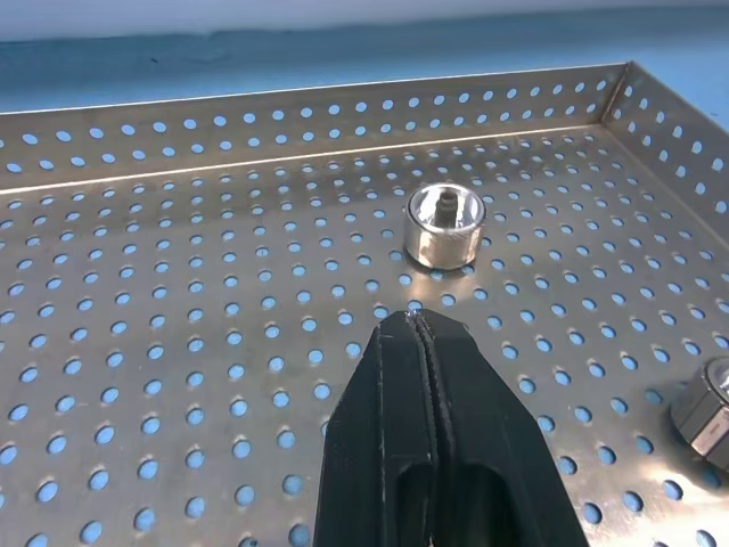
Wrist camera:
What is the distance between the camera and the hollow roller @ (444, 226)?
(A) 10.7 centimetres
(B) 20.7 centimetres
(B) 20.7 centimetres
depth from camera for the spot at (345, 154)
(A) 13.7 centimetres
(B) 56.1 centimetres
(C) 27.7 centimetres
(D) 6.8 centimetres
(C) 27.7 centimetres
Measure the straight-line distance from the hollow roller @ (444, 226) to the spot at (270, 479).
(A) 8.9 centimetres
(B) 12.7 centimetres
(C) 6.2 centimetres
(B) 12.7 centimetres
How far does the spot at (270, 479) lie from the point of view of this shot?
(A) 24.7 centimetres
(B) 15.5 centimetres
(B) 15.5 centimetres
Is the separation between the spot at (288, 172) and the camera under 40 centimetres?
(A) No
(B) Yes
(B) Yes
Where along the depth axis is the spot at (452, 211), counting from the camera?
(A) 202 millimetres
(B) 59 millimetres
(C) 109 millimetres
(A) 202 millimetres
